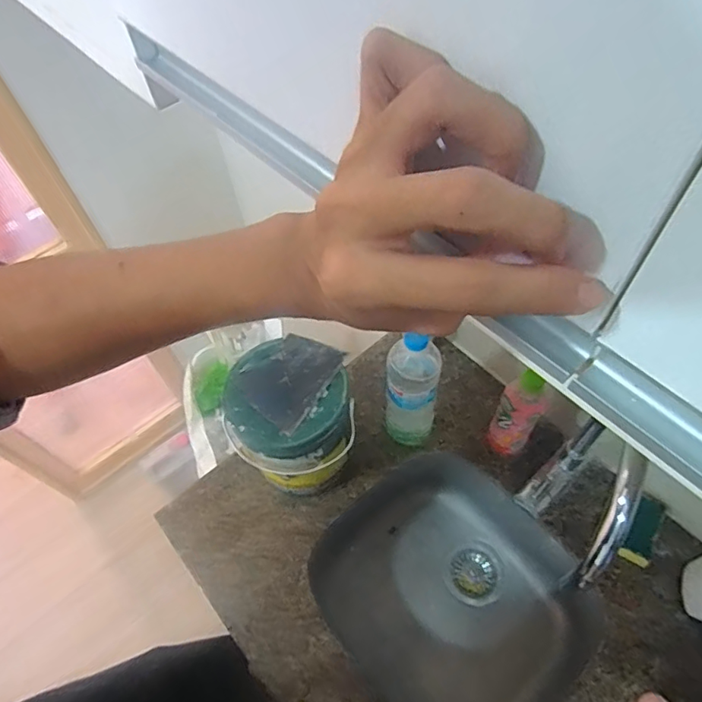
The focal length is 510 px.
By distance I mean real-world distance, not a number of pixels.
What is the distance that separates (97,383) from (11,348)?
7.218 feet

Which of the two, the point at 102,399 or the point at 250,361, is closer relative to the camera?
the point at 250,361

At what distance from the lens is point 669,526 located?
0.80 m

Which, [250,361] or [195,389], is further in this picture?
[195,389]

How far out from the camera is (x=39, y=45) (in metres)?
1.12

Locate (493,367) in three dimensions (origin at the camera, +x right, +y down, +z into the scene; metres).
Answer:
(0.267, 0.031, 0.963)

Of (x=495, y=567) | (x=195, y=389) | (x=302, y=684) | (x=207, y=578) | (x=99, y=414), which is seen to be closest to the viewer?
(x=302, y=684)

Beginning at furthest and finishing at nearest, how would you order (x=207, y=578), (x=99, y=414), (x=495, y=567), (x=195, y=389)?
(x=99, y=414) > (x=195, y=389) > (x=495, y=567) > (x=207, y=578)

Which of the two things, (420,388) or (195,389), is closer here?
(420,388)

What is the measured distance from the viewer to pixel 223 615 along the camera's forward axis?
2.546 feet

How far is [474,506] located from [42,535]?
5.493 feet

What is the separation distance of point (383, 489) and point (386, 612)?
0.737 feet

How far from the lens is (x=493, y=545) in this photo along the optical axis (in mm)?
1008

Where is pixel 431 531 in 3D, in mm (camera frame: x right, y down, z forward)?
(164, 369, 1053)

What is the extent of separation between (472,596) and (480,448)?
323 millimetres

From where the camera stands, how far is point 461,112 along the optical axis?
14.7 cm

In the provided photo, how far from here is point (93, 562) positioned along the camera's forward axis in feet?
5.91

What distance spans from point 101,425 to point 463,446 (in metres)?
1.76

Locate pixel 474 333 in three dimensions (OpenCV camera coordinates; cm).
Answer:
(23.2, -3.2, 96.6)

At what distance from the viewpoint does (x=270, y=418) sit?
712mm

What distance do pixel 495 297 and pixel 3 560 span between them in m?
2.29

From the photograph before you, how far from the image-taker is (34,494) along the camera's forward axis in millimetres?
1980

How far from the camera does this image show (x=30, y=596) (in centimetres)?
177.2
